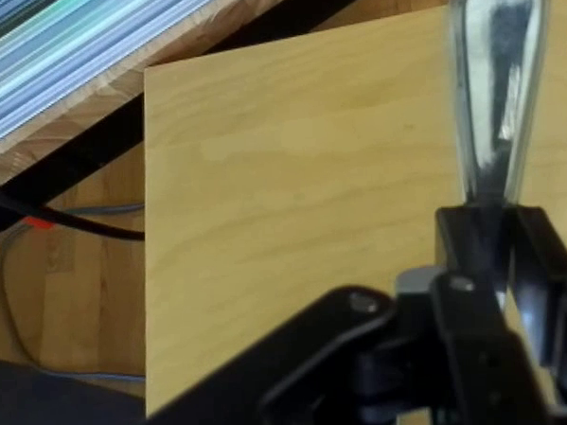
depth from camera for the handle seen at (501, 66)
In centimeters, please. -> 15.3 cm
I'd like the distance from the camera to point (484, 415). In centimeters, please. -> 8.6 cm
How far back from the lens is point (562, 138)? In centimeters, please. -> 38.3 cm
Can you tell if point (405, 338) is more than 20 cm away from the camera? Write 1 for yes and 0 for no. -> 0
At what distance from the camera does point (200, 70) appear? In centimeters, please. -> 46.8 cm
